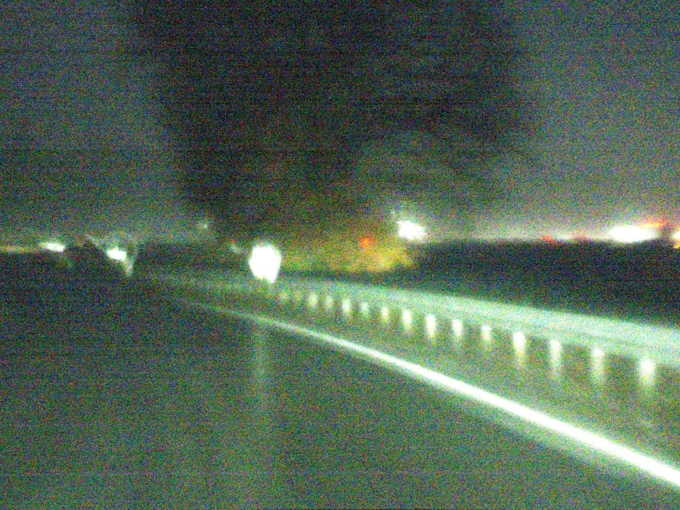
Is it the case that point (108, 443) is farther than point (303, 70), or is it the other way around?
point (303, 70)

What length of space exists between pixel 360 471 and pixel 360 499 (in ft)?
3.19

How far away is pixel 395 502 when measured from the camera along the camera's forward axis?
330 inches

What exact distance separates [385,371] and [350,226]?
18.2 meters

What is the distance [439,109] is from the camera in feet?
103

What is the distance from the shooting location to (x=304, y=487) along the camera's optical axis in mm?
8670

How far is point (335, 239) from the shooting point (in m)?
33.6

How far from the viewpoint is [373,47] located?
3122 cm

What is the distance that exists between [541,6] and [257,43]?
287 inches

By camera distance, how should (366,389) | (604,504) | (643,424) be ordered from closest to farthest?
(604,504) → (643,424) → (366,389)

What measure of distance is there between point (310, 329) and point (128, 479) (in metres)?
14.7

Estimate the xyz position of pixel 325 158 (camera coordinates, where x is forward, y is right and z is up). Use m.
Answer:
(35.01, -0.34, 2.30)

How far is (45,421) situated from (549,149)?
1169 inches

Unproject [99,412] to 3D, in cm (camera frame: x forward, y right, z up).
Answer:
(1253, -206, -134)

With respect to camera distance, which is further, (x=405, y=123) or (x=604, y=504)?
(x=405, y=123)

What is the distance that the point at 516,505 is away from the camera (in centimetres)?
816

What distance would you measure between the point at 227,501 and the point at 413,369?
8.37 m

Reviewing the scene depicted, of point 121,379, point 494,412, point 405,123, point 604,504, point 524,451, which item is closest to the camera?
point 604,504

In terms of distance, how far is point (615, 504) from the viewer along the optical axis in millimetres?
8243

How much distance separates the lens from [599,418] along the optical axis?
12.0m

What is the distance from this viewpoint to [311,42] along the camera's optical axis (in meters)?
33.7

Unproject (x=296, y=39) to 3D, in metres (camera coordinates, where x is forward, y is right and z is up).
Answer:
(35.29, -1.06, 5.19)

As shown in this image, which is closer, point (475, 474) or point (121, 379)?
point (475, 474)
